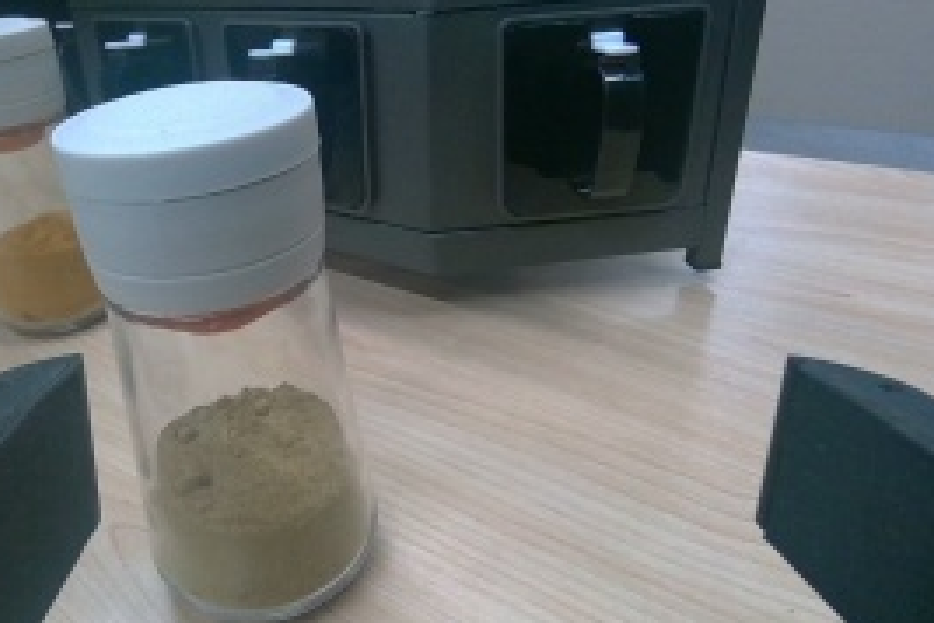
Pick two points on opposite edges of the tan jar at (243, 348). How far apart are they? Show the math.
Physical size: about 5.7 cm
Opposite edges: (121, 379), (335, 326)
Apparent size = sqrt((335 - 121)^2 + (379 - 326)^2) = 220 px
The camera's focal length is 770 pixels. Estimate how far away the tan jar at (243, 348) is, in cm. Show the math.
Depth = focal length * physical size / apparent size = 770 * 5.7 / 220 = 19.9 cm
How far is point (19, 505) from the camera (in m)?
0.08
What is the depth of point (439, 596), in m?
0.23
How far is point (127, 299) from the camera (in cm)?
17.8
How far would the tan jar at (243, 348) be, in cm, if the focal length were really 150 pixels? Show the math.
Depth = focal length * physical size / apparent size = 150 * 5.7 / 220 = 3.9 cm
